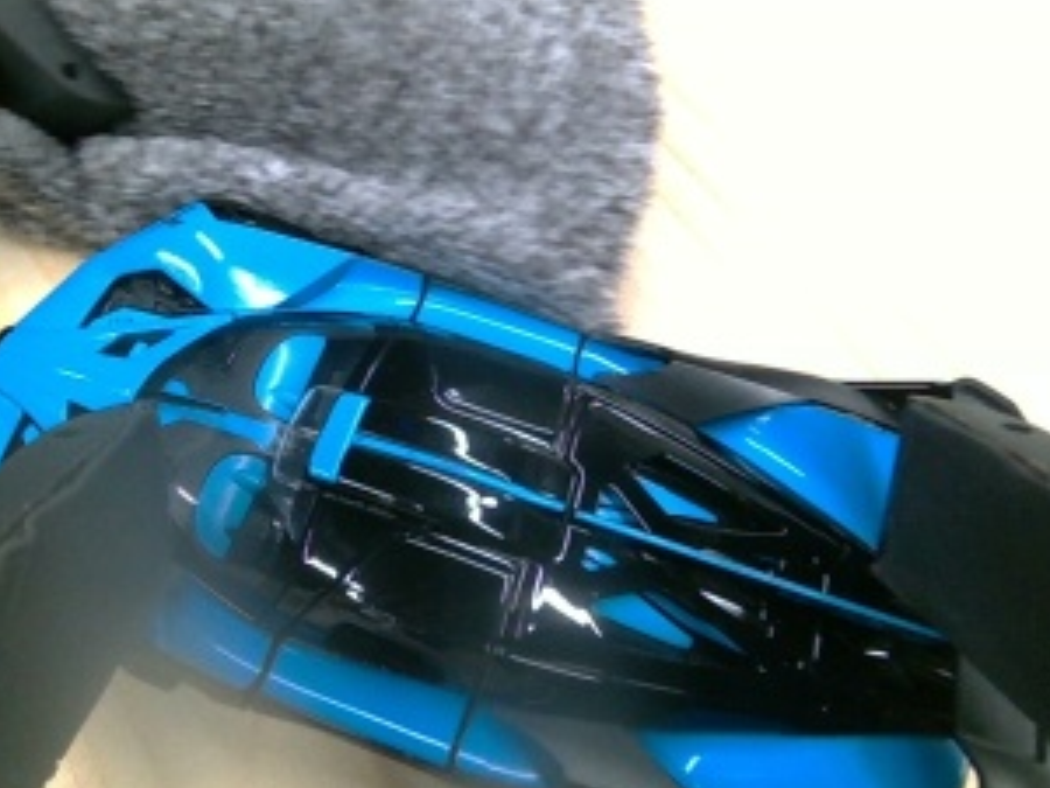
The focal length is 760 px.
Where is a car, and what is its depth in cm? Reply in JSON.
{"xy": [526, 520], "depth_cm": 8.8}
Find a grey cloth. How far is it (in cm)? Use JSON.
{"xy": [414, 106], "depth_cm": 12.2}
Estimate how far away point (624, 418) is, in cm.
9.7
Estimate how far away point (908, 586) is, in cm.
7.9
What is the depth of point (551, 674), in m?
0.086
